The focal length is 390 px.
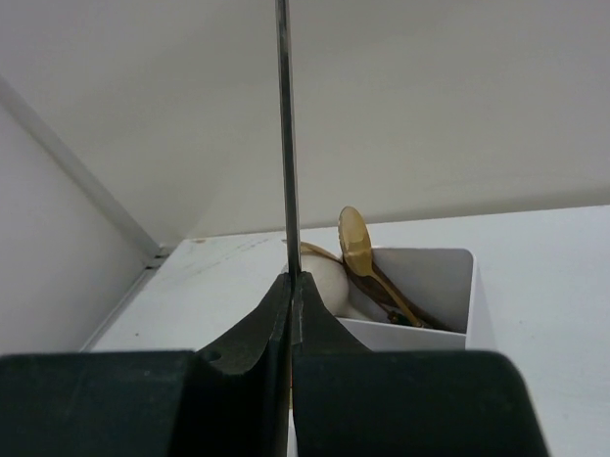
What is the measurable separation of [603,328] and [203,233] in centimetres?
58.7

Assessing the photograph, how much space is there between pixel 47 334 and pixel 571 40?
820 mm

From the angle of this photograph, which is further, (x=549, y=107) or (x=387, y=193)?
(x=387, y=193)

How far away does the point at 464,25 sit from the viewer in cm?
32.2

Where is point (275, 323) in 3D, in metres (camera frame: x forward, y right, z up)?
(0.094, -0.007, -0.023)

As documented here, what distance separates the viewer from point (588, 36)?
29.5cm

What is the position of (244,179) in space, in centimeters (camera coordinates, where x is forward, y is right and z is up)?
(55.9, -8.7, 7.0)

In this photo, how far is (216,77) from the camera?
451mm

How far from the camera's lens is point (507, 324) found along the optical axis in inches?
12.78

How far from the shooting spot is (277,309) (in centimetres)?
10.4

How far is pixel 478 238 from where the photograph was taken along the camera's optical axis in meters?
0.412

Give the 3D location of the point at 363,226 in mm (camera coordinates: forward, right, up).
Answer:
(261, 40, 1)

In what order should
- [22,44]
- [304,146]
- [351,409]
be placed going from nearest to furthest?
[351,409] < [304,146] < [22,44]

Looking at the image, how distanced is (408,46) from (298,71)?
0.384 feet

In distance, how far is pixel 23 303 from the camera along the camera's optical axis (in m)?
0.639

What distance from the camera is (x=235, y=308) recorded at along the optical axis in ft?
1.677

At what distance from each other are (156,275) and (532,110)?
609 millimetres

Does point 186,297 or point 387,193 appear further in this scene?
point 186,297

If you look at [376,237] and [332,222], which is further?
[332,222]

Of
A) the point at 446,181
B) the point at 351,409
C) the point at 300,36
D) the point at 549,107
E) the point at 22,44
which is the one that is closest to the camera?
the point at 351,409

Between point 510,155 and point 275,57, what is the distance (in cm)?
26.1

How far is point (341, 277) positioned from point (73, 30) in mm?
473

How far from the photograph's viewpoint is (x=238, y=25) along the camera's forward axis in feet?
1.296
